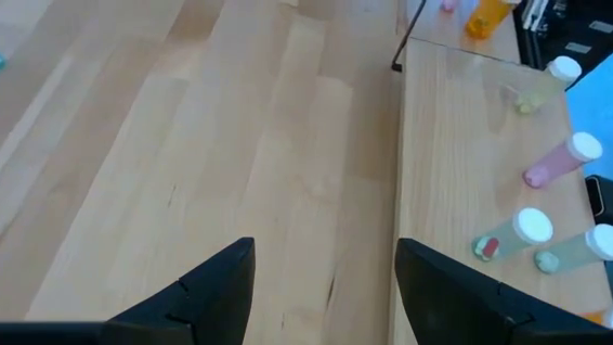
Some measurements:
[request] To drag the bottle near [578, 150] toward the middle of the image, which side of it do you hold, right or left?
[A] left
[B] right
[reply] [A]
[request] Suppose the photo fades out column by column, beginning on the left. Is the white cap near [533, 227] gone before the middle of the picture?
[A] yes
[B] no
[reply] [B]
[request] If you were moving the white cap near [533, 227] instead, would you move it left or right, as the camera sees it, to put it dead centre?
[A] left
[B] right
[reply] [A]
